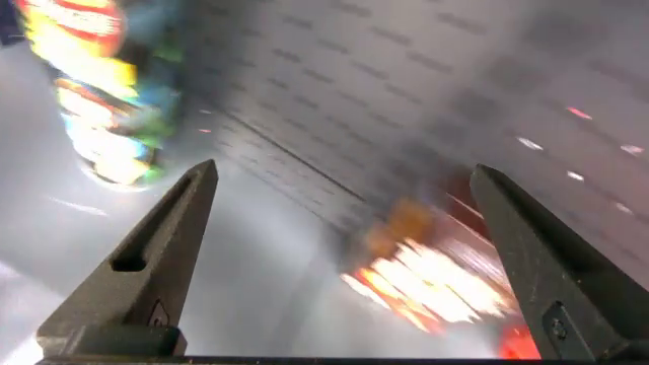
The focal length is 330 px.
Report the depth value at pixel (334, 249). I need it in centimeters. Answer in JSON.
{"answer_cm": 31.8}
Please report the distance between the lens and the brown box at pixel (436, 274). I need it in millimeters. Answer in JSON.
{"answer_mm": 231}
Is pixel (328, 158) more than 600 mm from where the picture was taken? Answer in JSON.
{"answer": false}
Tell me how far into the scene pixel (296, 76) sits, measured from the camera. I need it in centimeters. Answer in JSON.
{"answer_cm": 22.0}
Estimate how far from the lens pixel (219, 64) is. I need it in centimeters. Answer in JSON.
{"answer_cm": 24.0}
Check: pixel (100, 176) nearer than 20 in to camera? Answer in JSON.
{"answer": true}
